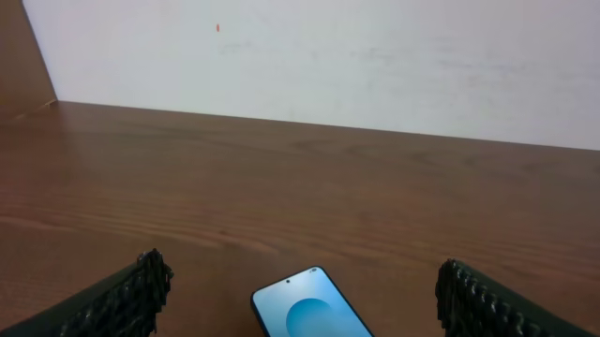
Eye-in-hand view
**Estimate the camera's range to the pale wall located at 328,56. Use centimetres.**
55.1cm

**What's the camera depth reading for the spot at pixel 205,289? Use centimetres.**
27.9cm

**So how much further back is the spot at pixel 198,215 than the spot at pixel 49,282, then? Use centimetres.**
9.0cm

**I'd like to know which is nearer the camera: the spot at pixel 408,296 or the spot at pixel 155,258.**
the spot at pixel 155,258

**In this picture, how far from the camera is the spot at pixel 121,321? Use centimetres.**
8.1cm

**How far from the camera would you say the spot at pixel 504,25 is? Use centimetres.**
51.0cm

